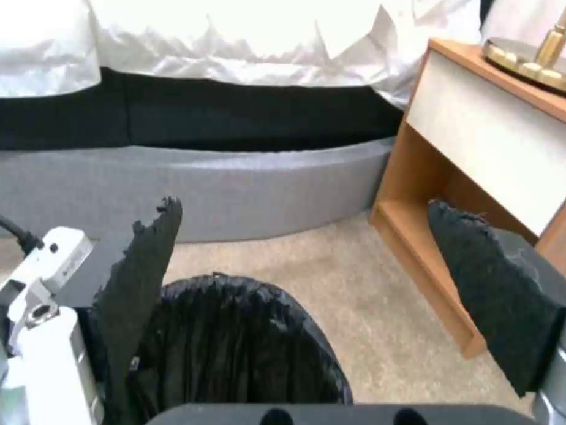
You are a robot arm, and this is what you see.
Operator: What distance separates point x=333, y=245 from point x=518, y=22, in cm? Roughly is fine.
Robot: 70 cm
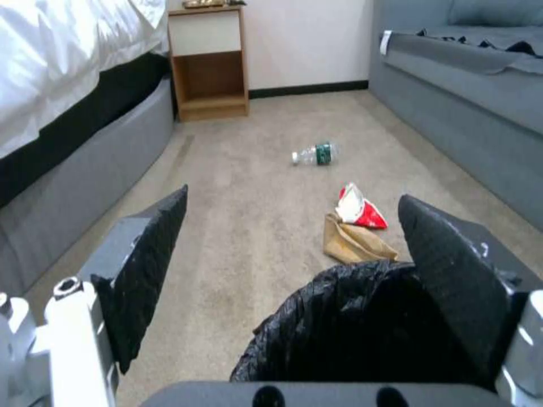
Operator: What distance separates point x=328, y=113 from point x=444, y=22, in cm? Roughly is fine.
Robot: 78 cm
